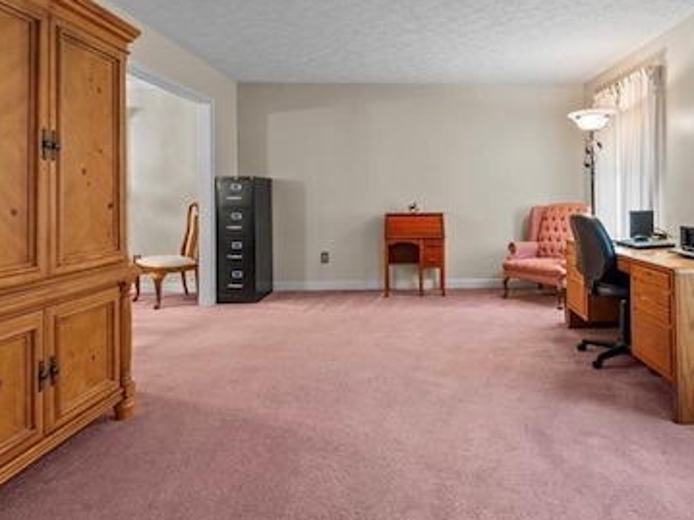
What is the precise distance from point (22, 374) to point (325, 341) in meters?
2.18

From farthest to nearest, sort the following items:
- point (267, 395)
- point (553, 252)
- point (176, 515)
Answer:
point (553, 252)
point (267, 395)
point (176, 515)

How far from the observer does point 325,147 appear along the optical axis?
6.03 metres

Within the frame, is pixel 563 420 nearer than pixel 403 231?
Yes

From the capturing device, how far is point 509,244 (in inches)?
224

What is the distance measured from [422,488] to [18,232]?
1.77 m

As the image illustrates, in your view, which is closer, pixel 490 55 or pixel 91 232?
pixel 91 232

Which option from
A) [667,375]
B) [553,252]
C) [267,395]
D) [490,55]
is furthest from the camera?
[553,252]

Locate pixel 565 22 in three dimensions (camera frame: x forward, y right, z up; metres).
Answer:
(3.51, 1.65, 1.80)

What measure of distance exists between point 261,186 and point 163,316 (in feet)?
5.19

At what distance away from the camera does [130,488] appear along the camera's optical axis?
7.22 feet

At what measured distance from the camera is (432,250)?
562 cm

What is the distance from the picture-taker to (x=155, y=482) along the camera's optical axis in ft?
7.31

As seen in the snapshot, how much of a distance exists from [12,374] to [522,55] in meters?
4.28

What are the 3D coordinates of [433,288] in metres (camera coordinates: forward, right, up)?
(5.98, 1.05, -0.31)

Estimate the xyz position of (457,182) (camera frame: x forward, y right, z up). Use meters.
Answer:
(5.92, 1.33, 0.93)

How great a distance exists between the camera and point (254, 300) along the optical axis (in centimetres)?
568

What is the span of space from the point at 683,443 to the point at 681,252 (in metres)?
1.15

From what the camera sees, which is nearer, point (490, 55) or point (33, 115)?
point (33, 115)

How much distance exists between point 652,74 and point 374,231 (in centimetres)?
339

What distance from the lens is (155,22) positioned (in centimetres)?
397

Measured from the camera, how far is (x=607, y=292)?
3.13 meters

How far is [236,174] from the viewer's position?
615 cm
